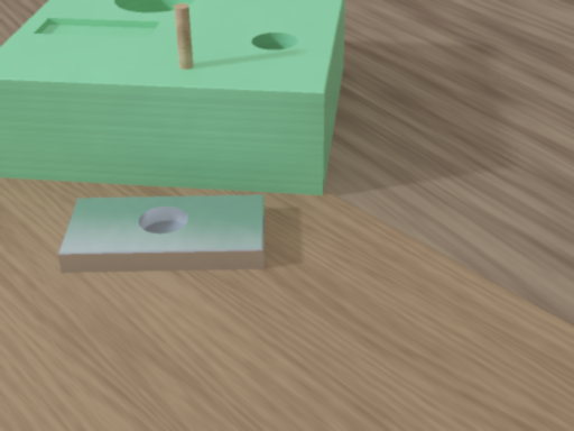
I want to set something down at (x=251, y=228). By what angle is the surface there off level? around 0 degrees
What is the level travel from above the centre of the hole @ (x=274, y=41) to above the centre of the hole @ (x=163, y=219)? around 3.5 inches
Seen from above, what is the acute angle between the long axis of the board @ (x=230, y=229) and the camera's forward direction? around 90 degrees
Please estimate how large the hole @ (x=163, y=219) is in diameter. around 0.7 inches
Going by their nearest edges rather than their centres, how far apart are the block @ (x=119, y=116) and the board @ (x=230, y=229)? around 0.6 inches
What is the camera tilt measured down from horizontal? around 34 degrees
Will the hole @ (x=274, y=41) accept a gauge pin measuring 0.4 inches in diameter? yes
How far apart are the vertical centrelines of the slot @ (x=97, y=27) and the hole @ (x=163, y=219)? around 4.1 inches
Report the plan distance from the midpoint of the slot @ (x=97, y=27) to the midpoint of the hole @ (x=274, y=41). around 3.1 inches
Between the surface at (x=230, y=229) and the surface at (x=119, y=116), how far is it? around 2.7 inches
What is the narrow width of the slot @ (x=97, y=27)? around 0.7 inches
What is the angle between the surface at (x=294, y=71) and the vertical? around 90 degrees
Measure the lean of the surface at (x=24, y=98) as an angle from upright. around 0 degrees
